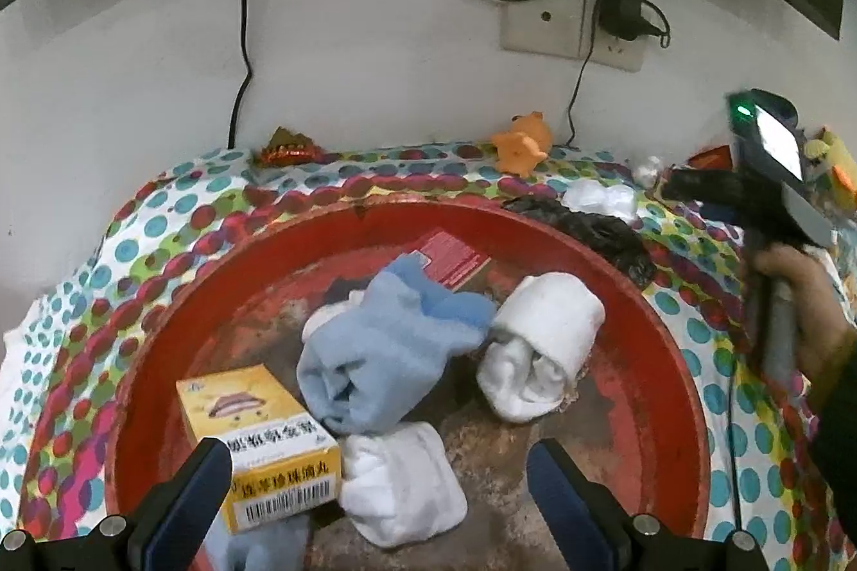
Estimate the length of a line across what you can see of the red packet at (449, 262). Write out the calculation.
Real size ≈ 4.5 cm
Edge pixels: (417, 243), (481, 281)
Size in the image = √((481 − 417)² + (281 − 243)²) = 74 px
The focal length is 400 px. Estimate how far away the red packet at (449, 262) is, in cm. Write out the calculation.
Distance from the camera = focal length × real size ÷ size in the image = 400 × 4.5 ÷ 74 = 24.3 cm
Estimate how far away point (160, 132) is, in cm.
35.9
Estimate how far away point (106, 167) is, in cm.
38.0
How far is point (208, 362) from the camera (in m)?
0.244
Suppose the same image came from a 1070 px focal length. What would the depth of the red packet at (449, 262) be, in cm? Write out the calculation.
Distance from the camera = focal length × real size ÷ size in the image = 1070 × 4.5 ÷ 74 = 65.1 cm
